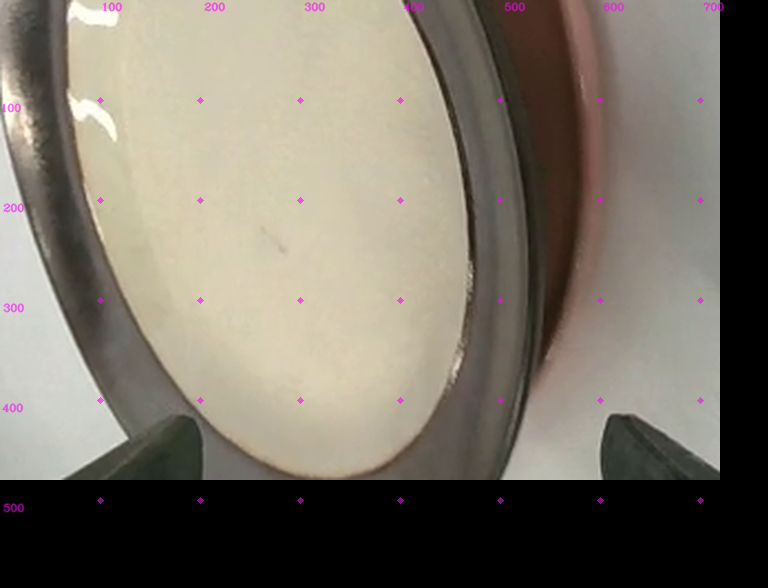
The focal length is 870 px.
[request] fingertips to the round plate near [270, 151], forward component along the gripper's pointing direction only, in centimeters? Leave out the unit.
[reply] 10.3
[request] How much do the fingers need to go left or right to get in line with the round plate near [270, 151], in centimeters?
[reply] 3.7 left
